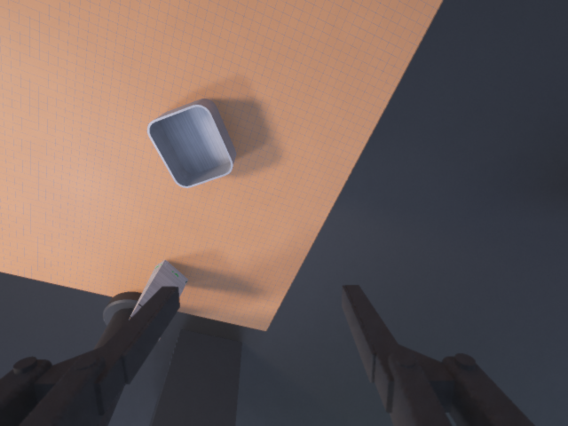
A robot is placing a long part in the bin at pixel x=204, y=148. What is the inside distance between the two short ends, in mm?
77 millimetres.

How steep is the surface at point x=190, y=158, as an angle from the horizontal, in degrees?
0 degrees.

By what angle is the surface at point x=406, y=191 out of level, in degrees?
0 degrees.

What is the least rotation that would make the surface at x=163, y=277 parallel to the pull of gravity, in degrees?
11 degrees.

